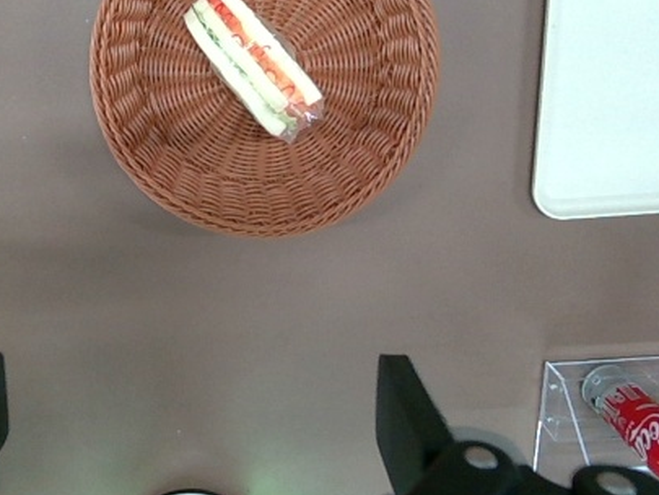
hand-cam up/down offset from the gripper axis to the sandwich - Up by 7.4 cm
the basket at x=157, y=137 sideways correction - Left by 6.5 cm
the sandwich lateral position vs fingertips - Right by 2.2 cm
the basket up/down from approach axis (gripper frame) - Up by 0.5 cm
the basket z distance from camera - 57.9 cm
gripper advance to level with the sandwich - 33.9 cm
